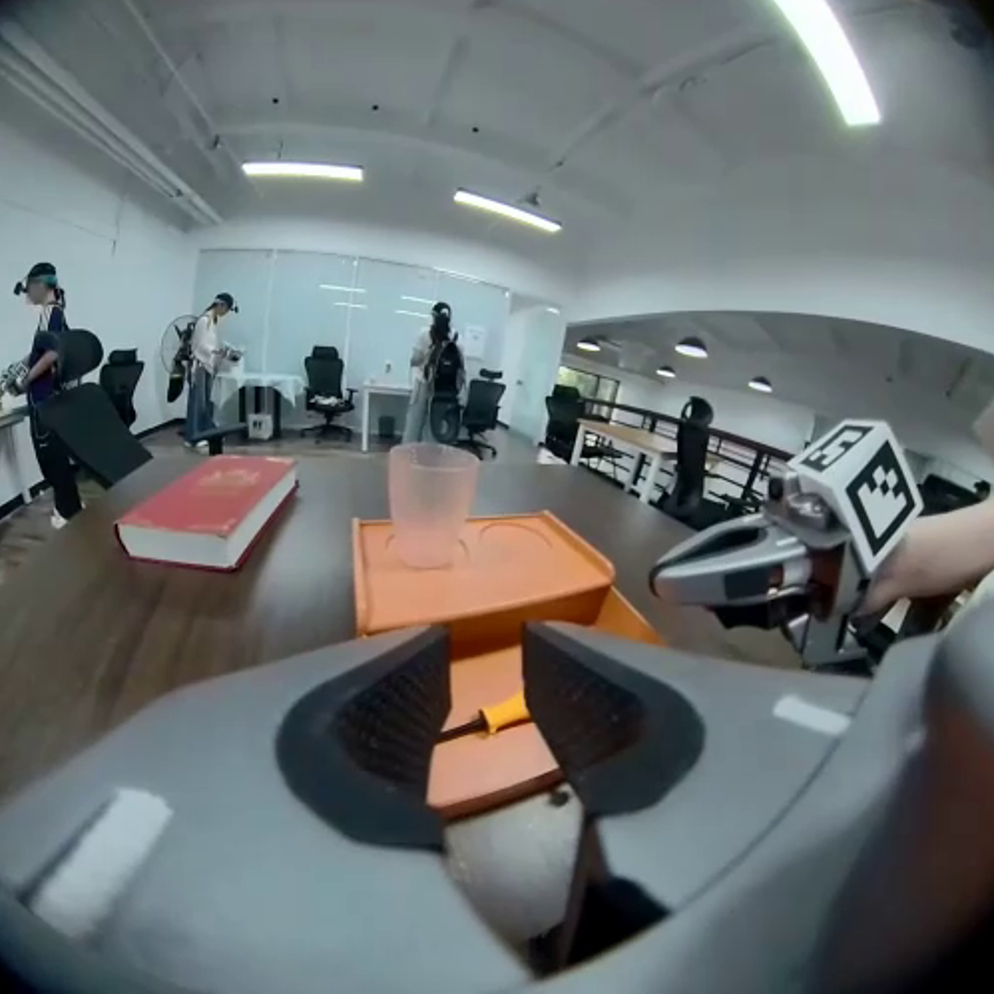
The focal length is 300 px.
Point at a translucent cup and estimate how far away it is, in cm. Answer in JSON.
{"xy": [433, 479], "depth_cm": 22.3}
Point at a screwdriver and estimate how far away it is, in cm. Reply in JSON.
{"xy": [512, 712], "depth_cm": 18.7}
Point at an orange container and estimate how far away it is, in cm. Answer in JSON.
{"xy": [516, 570], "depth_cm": 27.6}
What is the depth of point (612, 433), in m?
2.271
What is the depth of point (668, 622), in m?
0.320
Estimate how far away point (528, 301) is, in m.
4.386
